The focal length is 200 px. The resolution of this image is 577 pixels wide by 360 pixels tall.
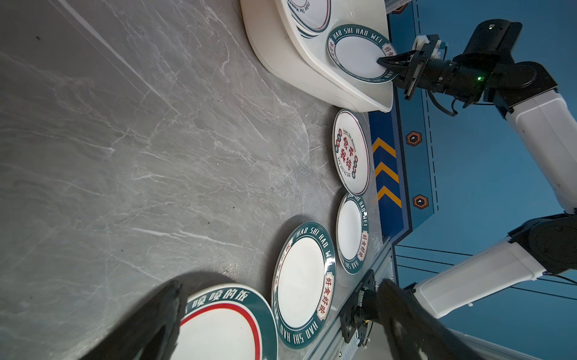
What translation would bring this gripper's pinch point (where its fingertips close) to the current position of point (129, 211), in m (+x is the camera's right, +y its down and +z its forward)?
(-0.134, -0.022, 0.085)

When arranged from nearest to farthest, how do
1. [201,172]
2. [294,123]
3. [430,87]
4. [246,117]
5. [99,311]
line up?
[99,311]
[201,172]
[246,117]
[294,123]
[430,87]

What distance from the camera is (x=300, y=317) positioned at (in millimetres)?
334

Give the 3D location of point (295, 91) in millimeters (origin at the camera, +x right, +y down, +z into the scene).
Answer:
(26, -146, 370)

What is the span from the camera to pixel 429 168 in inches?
25.27

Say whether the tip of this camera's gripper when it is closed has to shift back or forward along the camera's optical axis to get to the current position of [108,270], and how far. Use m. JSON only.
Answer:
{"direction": "forward", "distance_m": 0.072}

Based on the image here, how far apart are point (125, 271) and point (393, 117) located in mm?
774

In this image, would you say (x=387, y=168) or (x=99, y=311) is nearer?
(x=99, y=311)

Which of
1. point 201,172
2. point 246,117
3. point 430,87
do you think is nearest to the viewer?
point 201,172

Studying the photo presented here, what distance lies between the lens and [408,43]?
630mm

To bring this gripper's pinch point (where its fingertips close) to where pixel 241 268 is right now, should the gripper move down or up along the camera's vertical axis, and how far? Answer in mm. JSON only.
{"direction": "down", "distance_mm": 61}

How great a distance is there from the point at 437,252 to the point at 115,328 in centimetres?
82.1

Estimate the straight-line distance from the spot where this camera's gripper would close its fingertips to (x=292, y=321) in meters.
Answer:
0.28

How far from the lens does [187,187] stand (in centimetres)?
21.8

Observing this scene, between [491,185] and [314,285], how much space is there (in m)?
0.57

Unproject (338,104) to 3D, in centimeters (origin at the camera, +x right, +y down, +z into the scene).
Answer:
(12.9, -15.2, 45.3)

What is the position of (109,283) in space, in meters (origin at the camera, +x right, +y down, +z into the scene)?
(-0.142, 0.083, 0.167)

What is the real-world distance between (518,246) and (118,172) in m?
0.55

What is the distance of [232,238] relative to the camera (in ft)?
0.84

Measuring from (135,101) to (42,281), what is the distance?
14.6cm

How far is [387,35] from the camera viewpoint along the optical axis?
54.6cm

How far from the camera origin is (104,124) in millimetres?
170

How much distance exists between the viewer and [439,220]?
2.110 feet

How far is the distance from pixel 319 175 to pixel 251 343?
0.927 feet

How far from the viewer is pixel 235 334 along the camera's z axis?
9.55 inches

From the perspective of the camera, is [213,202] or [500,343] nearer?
[213,202]
